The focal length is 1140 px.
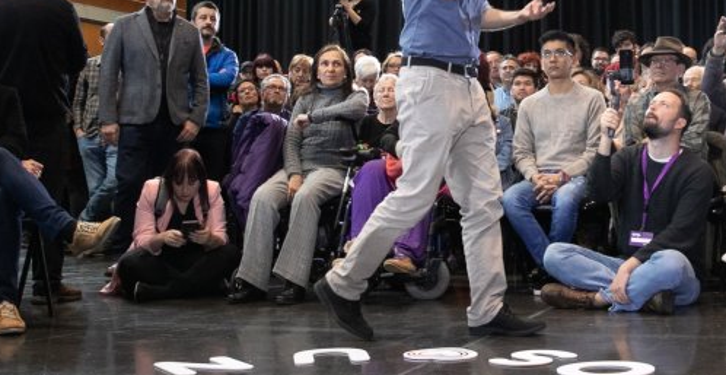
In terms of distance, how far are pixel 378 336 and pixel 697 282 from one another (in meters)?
1.42

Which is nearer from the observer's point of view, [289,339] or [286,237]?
[289,339]

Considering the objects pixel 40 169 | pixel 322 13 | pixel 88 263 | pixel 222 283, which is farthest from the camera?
pixel 322 13

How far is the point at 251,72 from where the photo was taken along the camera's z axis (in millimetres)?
7836

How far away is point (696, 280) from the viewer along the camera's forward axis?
14.8 feet

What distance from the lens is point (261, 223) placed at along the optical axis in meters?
5.23

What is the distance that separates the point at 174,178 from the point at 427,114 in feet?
6.50

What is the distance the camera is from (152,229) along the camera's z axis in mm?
5204

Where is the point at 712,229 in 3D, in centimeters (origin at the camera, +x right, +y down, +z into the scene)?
(159, 19, 520)

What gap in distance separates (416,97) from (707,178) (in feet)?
5.41

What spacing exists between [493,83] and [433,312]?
11.4 ft

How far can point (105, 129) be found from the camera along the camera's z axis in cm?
540

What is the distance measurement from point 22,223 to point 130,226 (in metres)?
1.21

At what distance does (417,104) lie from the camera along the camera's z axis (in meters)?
3.57

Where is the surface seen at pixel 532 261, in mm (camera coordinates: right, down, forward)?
(806, 353, 5419)

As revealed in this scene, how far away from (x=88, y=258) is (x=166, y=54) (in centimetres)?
208

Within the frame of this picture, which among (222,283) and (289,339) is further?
(222,283)

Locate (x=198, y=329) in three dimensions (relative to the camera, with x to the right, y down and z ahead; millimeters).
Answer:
(-599, 516, 4183)

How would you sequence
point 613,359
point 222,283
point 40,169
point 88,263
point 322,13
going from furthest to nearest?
1. point 322,13
2. point 88,263
3. point 222,283
4. point 40,169
5. point 613,359

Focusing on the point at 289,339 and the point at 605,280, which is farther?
the point at 605,280

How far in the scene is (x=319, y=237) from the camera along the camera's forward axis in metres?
5.46

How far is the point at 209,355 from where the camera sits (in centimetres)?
355

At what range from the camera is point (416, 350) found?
350 centimetres
